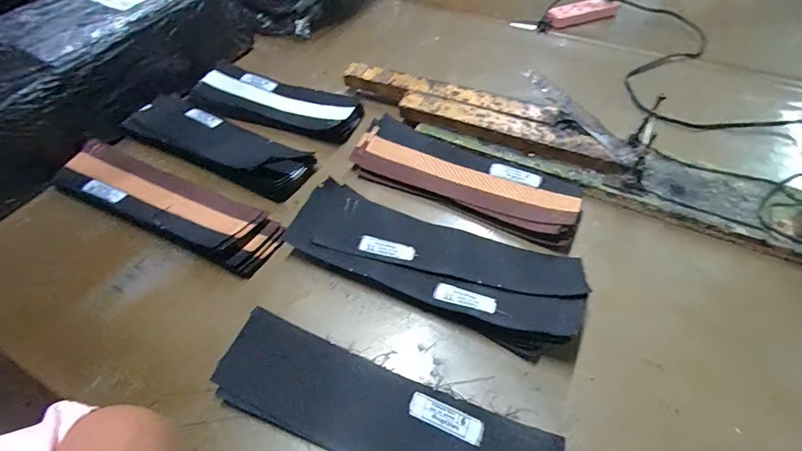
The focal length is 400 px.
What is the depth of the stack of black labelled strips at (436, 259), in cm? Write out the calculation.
Opposite edges: (288, 226), (585, 321)
Physical span ≈ 34.7 cm
Apparent span = sqrt((585 - 288)^2 + (321 - 226)^2) = 312 px
Depth = focal length * physical span / apparent span = 400 * 34.7 / 312 = 44.5 cm
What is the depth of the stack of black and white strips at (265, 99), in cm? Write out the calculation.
Opposite edges: (196, 83), (357, 125)
Physical span ≈ 25.8 cm
Apparent span = sqrt((357 - 196)^2 + (125 - 83)^2) = 166 px
Depth = focal length * physical span / apparent span = 400 * 25.8 / 166 = 62.2 cm
